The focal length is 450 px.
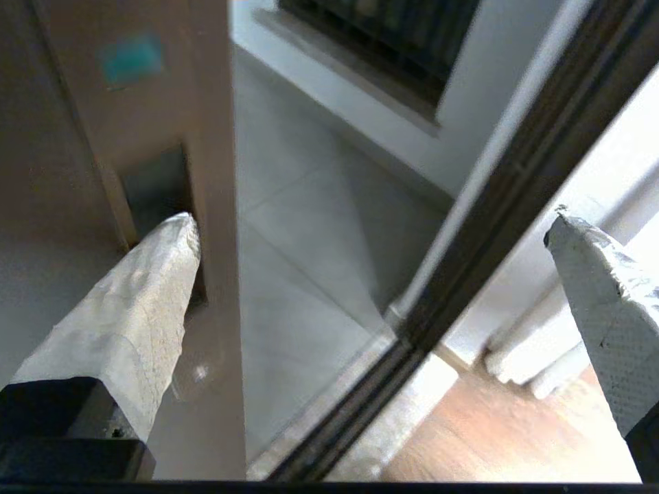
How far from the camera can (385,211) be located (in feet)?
5.20

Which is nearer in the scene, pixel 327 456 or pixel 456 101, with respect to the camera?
pixel 327 456

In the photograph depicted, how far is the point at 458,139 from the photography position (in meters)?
1.44

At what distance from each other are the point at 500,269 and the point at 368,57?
39.38 inches

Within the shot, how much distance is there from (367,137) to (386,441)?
1104mm

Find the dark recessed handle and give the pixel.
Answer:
[157, 186]

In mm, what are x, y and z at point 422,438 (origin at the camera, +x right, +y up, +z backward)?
(236, -486, -1112)

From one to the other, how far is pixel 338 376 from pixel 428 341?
10.36 inches

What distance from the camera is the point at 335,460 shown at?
105.4 centimetres

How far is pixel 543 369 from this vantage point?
44.13 inches

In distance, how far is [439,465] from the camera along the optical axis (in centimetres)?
108.3

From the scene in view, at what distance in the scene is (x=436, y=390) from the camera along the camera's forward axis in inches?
46.94

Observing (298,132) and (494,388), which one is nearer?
(494,388)

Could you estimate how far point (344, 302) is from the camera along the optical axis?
1345 mm

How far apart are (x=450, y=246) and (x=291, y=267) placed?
0.57 metres

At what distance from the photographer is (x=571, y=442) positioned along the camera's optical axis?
3.846 feet

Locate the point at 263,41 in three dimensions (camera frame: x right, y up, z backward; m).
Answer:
(-0.266, 0.836, -1.821)

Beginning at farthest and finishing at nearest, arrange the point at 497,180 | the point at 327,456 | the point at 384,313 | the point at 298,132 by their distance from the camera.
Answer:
the point at 298,132
the point at 384,313
the point at 327,456
the point at 497,180
